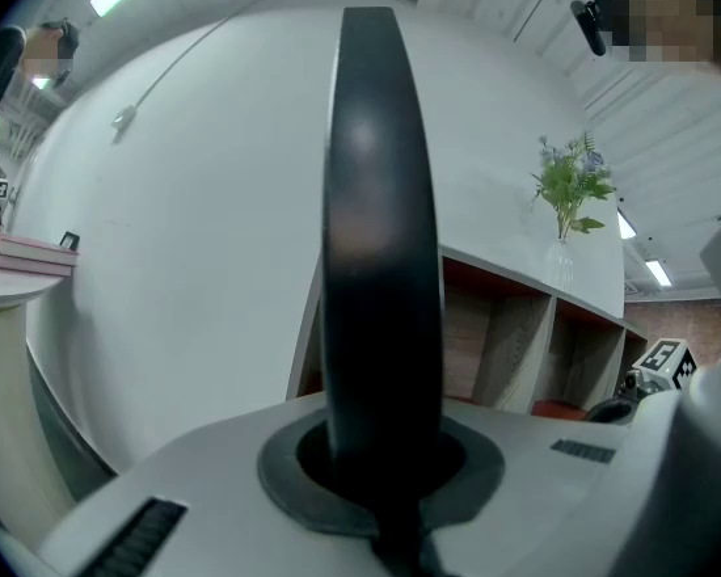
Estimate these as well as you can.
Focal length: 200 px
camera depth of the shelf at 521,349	244mm
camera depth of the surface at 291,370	192mm
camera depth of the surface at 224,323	330mm
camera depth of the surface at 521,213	360mm
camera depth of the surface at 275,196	351mm
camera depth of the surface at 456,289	338mm
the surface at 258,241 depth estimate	343mm
